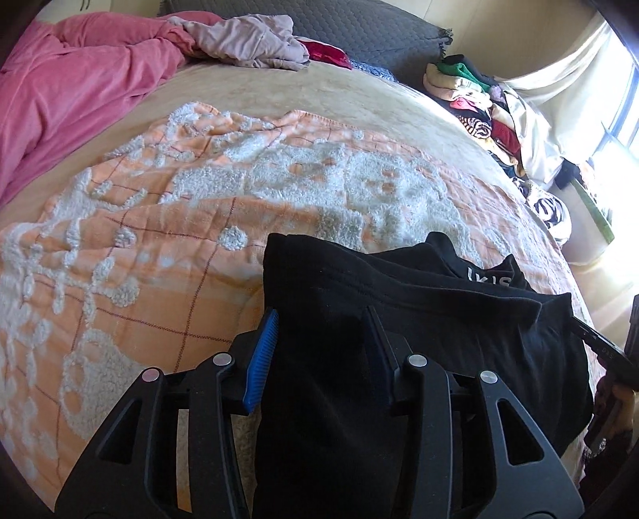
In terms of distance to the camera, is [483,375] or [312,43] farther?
[312,43]

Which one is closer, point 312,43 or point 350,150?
point 350,150

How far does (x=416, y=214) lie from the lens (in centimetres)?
26.4

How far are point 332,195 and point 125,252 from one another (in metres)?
0.188

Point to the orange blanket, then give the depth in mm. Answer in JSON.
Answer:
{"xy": [159, 259], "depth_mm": 143}

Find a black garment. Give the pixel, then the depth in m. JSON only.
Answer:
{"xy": [419, 319], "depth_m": 0.148}

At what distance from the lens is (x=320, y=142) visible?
312 millimetres

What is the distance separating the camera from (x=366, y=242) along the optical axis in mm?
211

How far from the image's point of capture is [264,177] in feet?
0.741

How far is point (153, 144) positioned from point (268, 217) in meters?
0.170

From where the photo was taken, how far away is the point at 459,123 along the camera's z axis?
0.966 metres

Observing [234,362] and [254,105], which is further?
[254,105]

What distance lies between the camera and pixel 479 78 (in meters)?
1.043

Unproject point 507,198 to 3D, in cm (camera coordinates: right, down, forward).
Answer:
(46.9, -14.1, 46.8)

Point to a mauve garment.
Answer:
[247,40]

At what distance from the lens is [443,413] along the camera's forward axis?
0.050m

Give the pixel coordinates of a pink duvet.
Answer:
[60,91]

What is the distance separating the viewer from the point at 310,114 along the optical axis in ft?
1.215

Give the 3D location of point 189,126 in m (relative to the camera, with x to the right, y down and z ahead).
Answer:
(-0.155, -0.153, 0.235)

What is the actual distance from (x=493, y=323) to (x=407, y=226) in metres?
0.130

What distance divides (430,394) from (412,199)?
26.3 centimetres
